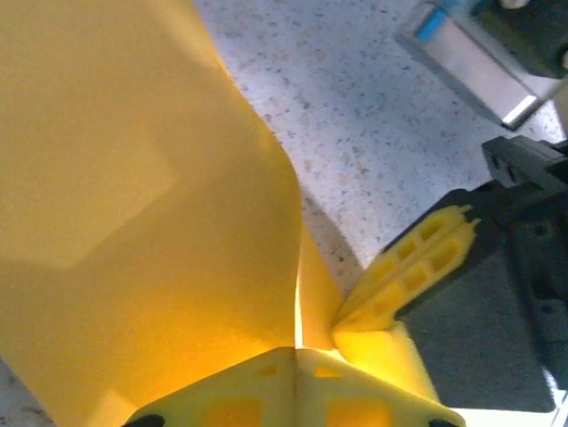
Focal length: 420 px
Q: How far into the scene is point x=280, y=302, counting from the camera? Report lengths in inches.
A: 5.6 inches
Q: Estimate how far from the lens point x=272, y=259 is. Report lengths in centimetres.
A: 14.4 centimetres
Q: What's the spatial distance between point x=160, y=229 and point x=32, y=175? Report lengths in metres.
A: 0.035 metres
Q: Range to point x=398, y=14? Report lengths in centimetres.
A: 19.5 centimetres
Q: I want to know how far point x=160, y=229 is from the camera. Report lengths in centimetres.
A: 12.3 centimetres
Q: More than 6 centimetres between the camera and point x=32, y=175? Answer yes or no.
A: Yes
